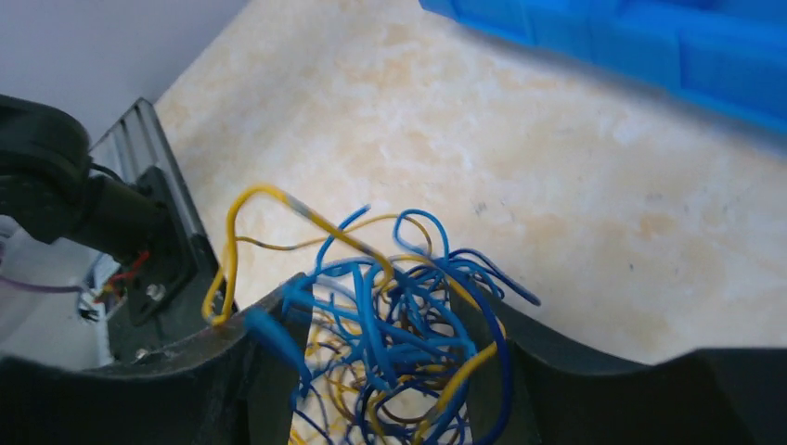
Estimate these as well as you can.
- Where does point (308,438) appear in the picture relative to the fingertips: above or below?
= below
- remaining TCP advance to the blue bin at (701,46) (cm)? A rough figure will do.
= 7
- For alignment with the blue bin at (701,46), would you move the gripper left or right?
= right
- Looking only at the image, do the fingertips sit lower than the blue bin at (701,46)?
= yes
